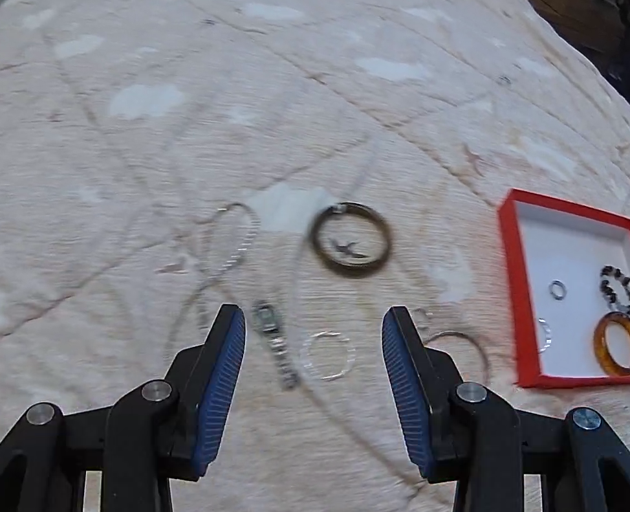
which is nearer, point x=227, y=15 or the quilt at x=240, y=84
Depth-wise, of point x=227, y=15 and the quilt at x=240, y=84, the nearer is the quilt at x=240, y=84.
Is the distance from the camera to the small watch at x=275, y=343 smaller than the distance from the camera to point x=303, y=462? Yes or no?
No.
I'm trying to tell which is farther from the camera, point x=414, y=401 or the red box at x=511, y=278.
Of the pair point x=414, y=401 and the red box at x=511, y=278, the one farther out is the red box at x=511, y=278.
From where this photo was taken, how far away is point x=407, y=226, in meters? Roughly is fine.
Relative to the camera, point x=407, y=226 sits at a depth of 0.38 m.
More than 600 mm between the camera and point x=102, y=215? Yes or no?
No.
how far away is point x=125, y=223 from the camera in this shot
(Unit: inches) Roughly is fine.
The camera is separated from point x=125, y=223 by 13 in.
